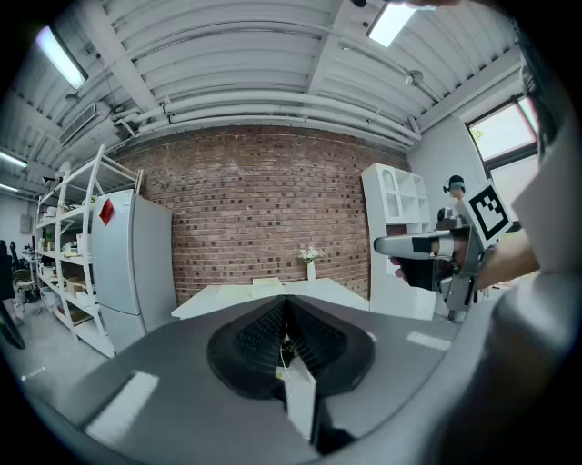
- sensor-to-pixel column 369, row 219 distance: 1.5 m
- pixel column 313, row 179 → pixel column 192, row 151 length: 1.4 m
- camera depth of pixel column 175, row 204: 1.2 m
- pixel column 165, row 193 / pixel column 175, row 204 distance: 0.2 m
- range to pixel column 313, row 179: 1.5 m
